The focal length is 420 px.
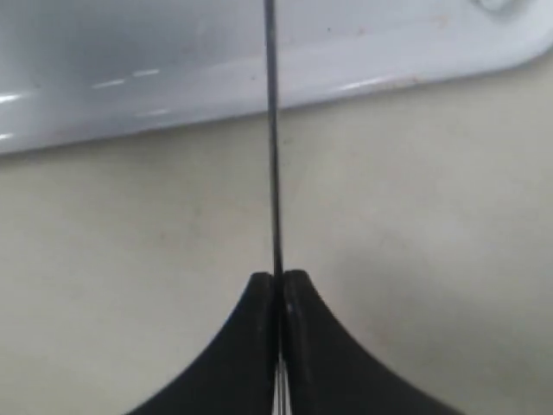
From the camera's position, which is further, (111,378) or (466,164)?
(111,378)

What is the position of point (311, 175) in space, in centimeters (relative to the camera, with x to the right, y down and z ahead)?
(1.4, -0.5, 16.9)

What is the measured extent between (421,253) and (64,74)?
0.156m

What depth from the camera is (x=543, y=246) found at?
0.577 feet

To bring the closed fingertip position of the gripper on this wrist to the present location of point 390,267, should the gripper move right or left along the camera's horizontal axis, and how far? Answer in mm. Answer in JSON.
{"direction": "right", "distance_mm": 46}

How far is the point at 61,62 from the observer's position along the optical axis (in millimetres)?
158

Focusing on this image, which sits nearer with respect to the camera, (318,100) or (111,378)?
(318,100)

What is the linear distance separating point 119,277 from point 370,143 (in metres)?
0.116

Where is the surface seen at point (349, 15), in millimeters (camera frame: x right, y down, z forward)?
(27, -63, 155)

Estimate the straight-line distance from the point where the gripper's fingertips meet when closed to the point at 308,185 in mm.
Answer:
62

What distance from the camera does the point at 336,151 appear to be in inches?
6.57

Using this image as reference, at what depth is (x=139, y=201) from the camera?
0.561 ft

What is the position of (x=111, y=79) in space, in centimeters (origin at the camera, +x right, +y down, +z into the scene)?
(-6.1, -4.1, 15.9)

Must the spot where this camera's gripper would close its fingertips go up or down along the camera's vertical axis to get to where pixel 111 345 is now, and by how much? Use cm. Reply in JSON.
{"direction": "down", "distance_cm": 3.4}

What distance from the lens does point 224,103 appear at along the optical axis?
15.7 cm

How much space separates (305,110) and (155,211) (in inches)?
2.83

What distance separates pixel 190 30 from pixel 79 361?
14.7 cm

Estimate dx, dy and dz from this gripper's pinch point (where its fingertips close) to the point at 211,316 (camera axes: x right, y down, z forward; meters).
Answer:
(-0.029, 0.020, 0.062)

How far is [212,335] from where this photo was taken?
0.185m

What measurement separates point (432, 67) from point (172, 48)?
0.096 m

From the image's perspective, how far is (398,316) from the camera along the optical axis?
18.4cm

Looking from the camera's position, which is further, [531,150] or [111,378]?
[111,378]

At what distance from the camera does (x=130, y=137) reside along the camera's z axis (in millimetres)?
165

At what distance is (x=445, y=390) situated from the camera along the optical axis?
19.2 centimetres

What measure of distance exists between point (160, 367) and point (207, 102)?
0.117 meters
